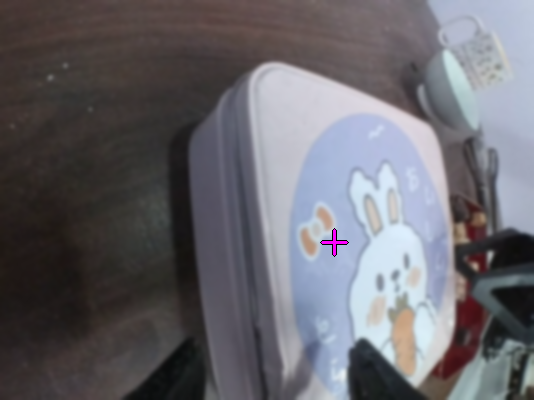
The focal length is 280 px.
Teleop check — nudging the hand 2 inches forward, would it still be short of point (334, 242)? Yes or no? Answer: No
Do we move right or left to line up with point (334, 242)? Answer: right
